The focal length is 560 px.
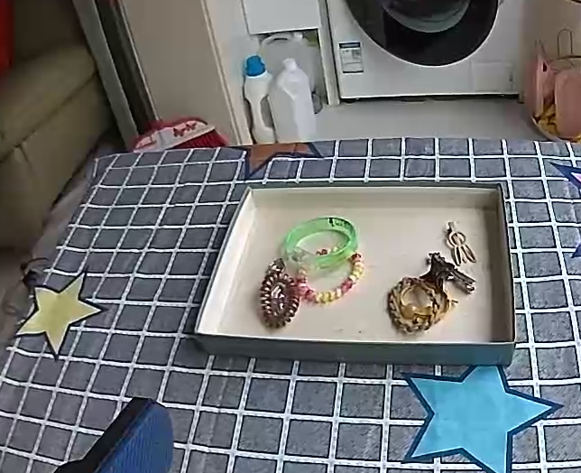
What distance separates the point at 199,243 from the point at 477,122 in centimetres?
122.3

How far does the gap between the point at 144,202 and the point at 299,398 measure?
1.208 ft

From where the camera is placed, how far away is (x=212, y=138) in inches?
61.64

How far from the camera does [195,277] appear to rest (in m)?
0.605

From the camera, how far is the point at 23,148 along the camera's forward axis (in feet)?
4.149

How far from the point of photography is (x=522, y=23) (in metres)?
1.441

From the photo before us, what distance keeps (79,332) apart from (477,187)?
1.527 ft

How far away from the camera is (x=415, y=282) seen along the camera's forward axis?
52.0 centimetres

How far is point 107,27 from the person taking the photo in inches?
54.49

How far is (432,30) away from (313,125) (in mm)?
479

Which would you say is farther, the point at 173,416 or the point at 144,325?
the point at 144,325

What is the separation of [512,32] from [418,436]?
140.3 centimetres

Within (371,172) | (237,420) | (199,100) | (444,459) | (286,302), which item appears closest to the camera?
(444,459)

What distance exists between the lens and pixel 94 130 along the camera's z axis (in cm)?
160.2

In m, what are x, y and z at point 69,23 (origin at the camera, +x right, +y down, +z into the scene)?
(-0.686, -0.624, 1.491)

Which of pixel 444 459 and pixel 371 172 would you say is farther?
pixel 371 172

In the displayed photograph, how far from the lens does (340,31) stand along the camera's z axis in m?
1.595

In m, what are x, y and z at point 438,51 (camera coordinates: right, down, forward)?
(0.393, -0.514, 1.429)

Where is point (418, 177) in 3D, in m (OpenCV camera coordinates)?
(0.150, -0.071, 0.646)

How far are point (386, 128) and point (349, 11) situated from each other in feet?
1.237

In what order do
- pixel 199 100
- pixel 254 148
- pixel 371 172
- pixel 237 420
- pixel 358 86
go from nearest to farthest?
1. pixel 237 420
2. pixel 371 172
3. pixel 254 148
4. pixel 199 100
5. pixel 358 86

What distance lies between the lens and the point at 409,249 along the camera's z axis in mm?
564

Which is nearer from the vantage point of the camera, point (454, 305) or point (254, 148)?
point (454, 305)
